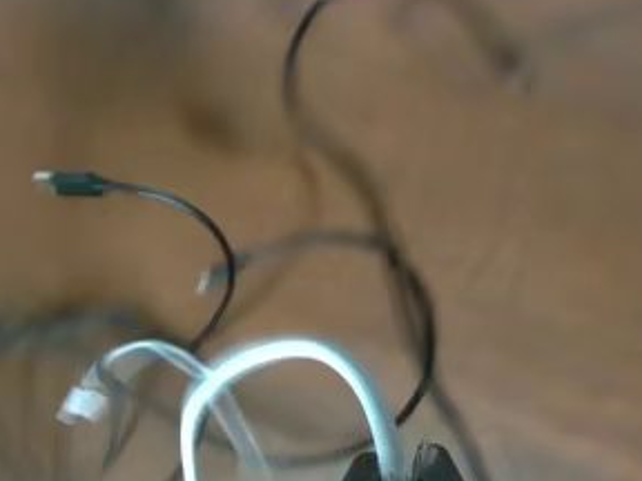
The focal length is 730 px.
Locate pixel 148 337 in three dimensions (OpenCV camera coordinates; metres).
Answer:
(-0.113, 0.065, 0.490)

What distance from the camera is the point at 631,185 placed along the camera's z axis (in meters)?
0.39

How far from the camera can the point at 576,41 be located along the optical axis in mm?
421

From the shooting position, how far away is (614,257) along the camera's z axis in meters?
0.38

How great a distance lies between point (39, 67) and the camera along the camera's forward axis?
1.940ft

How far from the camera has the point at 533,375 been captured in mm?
385

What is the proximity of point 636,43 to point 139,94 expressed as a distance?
13.50 inches

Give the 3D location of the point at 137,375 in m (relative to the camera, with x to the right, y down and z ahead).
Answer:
(-0.120, 0.090, 0.487)

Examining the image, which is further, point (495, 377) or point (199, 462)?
point (199, 462)

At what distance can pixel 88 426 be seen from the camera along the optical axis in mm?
493

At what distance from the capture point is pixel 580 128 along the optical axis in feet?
1.34

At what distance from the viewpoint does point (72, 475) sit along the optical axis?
48.8 cm

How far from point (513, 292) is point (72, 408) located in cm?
30.6

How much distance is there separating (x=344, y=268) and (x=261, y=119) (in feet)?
0.41

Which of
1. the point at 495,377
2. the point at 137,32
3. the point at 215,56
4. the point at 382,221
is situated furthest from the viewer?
the point at 137,32

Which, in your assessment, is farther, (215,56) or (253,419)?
(215,56)

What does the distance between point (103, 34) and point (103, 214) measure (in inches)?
5.76

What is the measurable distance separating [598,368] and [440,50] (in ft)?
0.72

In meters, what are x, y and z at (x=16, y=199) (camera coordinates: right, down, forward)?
(-0.228, -0.031, 0.568)

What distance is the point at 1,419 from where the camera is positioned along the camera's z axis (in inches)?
20.60

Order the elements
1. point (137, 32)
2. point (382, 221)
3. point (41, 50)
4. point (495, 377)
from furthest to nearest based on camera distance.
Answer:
point (41, 50) > point (137, 32) > point (382, 221) > point (495, 377)

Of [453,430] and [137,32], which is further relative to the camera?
[137,32]

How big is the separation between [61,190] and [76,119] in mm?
56
